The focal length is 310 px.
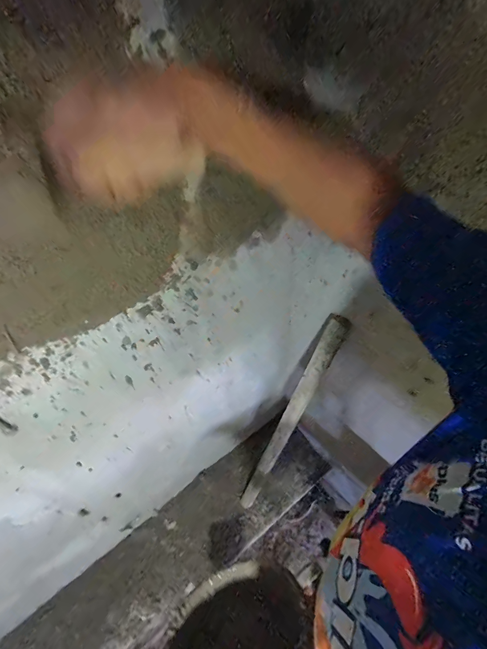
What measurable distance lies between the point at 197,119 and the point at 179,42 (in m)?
0.111

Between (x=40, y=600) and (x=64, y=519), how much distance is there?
752 millimetres

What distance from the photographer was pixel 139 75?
50.6 centimetres

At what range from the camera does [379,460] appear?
1.424 meters

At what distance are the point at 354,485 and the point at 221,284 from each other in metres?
1.908

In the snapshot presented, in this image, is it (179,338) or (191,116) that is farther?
(179,338)

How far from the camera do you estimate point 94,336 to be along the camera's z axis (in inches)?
31.02

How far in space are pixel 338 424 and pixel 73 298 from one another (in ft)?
4.204

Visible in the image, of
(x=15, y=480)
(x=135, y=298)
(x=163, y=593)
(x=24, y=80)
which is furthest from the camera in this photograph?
(x=163, y=593)

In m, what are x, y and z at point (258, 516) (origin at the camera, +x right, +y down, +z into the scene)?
(0.093, 1.195, 1.918)

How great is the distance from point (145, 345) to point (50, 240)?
0.414 m

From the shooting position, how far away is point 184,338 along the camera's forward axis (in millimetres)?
1017

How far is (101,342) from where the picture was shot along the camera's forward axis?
0.810 m

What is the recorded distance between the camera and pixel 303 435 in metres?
2.169

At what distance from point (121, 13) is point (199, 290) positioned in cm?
58.6

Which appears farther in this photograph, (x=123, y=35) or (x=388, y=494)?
(x=123, y=35)

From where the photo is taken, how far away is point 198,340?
1.070 meters

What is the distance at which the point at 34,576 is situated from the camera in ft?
4.725

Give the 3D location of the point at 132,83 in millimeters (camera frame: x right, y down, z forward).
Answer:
(-182, -396, 506)

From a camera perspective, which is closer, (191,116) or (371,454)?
(191,116)

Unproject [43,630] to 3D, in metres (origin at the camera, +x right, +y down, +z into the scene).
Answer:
(-1.059, 1.626, 1.631)

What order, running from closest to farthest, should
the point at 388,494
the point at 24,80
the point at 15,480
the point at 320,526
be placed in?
the point at 388,494
the point at 24,80
the point at 15,480
the point at 320,526

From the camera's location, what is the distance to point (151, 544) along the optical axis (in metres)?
1.799
